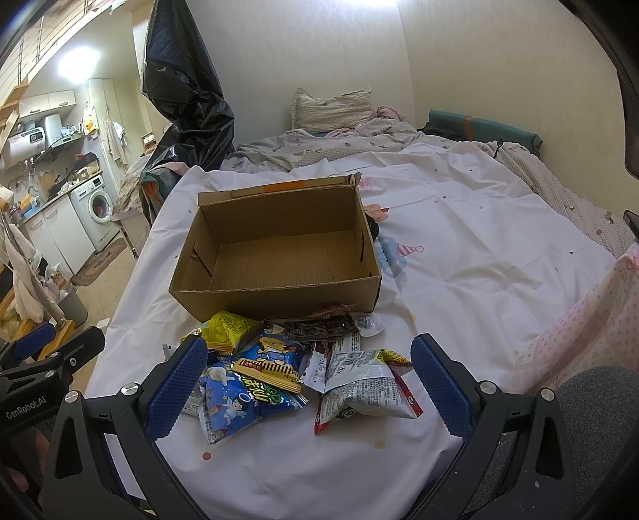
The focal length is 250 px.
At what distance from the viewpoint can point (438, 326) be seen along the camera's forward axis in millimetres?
287

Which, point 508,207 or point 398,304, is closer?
point 398,304

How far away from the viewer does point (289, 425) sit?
0.733 ft

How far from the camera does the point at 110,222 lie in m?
2.223

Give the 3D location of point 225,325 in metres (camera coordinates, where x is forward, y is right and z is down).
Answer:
(0.279, -0.102, 0.072)

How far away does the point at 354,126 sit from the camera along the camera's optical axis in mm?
1510

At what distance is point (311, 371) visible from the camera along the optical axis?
251 mm

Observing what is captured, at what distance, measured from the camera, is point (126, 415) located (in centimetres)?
4.8

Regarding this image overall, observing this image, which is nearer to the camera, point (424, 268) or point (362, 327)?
point (362, 327)

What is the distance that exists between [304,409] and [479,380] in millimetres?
203

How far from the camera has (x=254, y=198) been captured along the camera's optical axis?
0.399 m

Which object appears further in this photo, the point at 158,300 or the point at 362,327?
the point at 158,300

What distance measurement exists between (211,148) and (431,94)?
1.577 metres

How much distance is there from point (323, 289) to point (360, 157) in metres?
0.829

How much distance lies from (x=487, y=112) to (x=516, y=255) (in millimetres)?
1218

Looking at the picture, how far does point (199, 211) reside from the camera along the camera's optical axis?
402 millimetres

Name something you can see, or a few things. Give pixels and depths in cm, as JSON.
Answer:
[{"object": "white sheet", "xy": [479, 260], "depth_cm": 34.5}, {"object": "pillow", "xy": [332, 108], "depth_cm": 144.0}, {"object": "dark packet", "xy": [320, 326], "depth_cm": 30.8}, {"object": "yellow bag", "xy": [230, 330], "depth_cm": 27.5}, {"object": "blue bag", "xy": [240, 396], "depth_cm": 20.7}, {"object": "grey-white bag", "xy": [364, 384], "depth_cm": 19.2}]

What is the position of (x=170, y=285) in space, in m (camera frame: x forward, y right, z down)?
(0.304, -0.194, 0.027)
